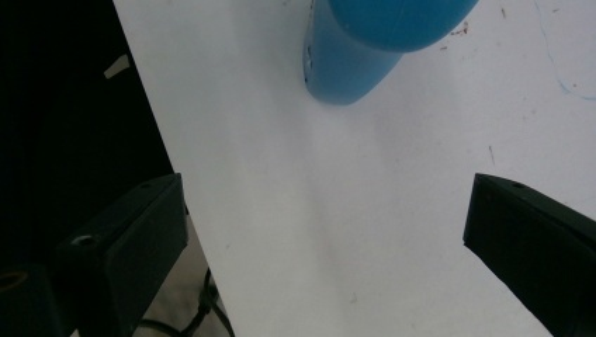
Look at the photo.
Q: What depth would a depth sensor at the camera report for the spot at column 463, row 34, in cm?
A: 22.7 cm.
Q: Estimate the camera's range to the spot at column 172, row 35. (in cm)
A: 22.8 cm.
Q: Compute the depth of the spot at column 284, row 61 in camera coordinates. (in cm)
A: 22.9 cm.
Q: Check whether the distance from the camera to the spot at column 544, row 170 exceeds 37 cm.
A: No.
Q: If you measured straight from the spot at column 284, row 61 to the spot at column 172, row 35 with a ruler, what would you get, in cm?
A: 8.6 cm.
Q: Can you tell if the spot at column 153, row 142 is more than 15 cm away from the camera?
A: Yes.
